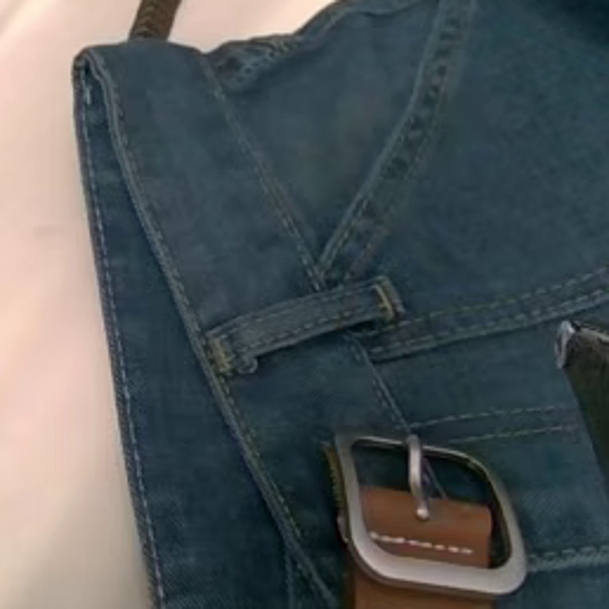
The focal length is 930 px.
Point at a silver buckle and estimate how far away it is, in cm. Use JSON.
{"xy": [397, 570], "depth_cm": 19.4}
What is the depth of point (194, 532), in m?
0.231
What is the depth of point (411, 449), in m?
0.222
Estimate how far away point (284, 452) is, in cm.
23.8
